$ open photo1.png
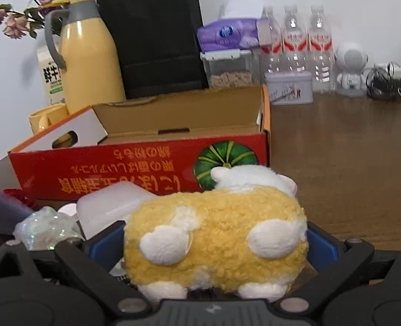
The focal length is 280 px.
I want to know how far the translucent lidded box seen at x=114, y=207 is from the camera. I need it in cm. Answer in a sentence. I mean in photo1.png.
The depth of the translucent lidded box seen at x=114, y=207 is 19.6 centimetres.
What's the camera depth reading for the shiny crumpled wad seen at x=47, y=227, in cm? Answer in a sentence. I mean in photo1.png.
The z-distance from the camera to the shiny crumpled wad seen at x=47, y=227 is 16.9 centimetres.
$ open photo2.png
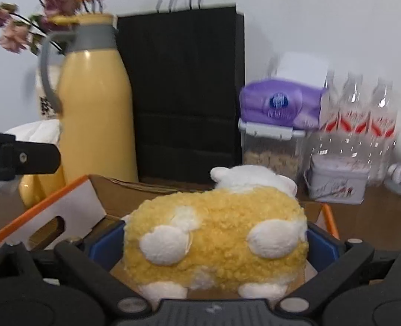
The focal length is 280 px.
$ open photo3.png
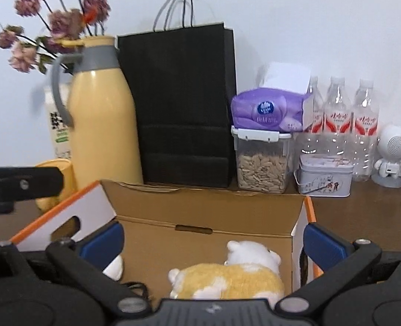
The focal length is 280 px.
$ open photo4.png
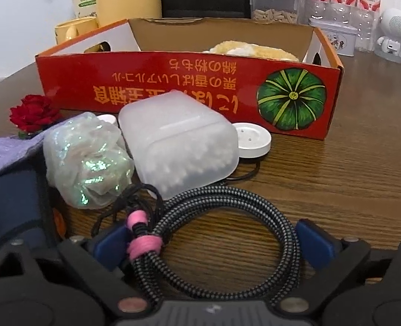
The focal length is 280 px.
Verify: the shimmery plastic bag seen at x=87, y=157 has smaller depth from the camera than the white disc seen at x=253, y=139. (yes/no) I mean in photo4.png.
yes
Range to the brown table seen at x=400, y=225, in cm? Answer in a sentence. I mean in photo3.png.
The scene depth at the brown table seen at x=400, y=225 is 36.8 centimetres.
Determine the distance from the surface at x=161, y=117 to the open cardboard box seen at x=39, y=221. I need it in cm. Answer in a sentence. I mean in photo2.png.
Between the surface at x=161, y=117 and the open cardboard box seen at x=39, y=221, the distance is 30.6 centimetres.
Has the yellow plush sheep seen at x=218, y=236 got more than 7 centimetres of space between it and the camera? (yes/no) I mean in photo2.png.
yes
